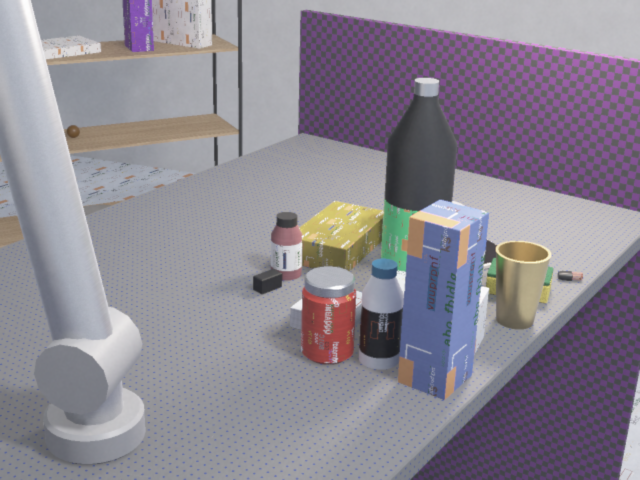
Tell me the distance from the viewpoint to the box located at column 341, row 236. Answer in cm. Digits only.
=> 138.5
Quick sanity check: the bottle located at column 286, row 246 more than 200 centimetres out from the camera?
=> no
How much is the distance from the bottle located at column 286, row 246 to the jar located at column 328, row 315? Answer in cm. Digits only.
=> 24.2
